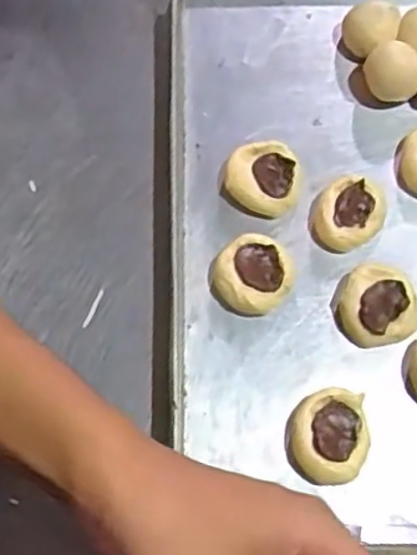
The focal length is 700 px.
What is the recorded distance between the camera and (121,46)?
1.813 ft

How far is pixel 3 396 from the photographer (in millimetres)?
291

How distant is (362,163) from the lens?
0.52 meters

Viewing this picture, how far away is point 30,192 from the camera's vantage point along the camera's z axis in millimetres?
499

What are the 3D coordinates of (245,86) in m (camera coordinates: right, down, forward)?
(0.029, -0.143, 0.540)

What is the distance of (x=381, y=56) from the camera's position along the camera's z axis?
530 mm

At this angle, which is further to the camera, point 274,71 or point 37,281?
point 274,71

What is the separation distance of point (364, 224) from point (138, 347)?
176mm

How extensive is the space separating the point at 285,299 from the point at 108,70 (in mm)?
224

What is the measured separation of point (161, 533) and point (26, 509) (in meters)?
0.18

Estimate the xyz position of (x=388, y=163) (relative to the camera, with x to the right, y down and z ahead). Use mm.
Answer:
(133, -83, 519)

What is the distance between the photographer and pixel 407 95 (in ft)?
1.76

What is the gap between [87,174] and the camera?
0.50m

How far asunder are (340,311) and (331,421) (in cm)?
7.6

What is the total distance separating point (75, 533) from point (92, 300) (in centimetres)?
14.9

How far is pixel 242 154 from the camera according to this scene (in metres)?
0.50

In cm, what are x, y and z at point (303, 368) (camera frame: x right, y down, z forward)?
(6.2, 6.1, 45.7)

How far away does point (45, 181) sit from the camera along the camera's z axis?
1.649 ft

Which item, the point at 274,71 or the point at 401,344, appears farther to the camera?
the point at 274,71

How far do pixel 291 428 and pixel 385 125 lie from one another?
0.811 ft
